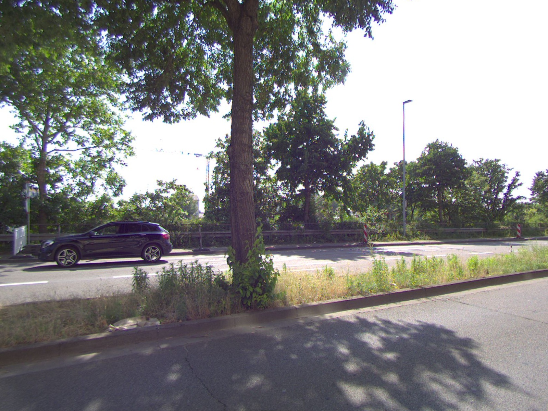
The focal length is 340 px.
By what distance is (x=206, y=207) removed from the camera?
72.8 ft

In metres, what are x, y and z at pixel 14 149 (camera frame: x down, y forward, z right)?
(-2.72, 17.01, -13.25)

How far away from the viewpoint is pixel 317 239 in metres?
20.5

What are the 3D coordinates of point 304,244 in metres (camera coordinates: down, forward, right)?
(2.11, 19.07, 1.71)

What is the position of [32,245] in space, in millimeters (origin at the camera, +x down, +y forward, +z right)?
(1599, 13945, -10123)

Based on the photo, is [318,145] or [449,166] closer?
[318,145]

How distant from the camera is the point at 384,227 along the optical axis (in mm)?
25278

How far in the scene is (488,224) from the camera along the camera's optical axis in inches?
1241

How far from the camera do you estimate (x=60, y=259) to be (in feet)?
38.3

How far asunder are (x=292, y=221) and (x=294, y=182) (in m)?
4.98

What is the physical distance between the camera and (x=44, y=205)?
16.3 m

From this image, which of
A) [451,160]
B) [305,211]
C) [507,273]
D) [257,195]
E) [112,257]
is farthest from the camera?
[451,160]

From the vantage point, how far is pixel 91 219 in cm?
1659

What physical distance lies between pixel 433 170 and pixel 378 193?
16.4 feet

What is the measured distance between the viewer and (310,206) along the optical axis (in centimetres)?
2436

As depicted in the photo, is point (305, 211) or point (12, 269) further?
point (305, 211)

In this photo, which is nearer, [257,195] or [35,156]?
[35,156]

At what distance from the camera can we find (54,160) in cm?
1923

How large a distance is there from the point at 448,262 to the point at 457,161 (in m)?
24.1

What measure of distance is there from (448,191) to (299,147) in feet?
61.8

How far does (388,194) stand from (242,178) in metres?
29.2

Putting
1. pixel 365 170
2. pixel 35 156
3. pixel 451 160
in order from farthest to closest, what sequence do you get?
pixel 365 170 → pixel 451 160 → pixel 35 156

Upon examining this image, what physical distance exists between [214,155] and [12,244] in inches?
589
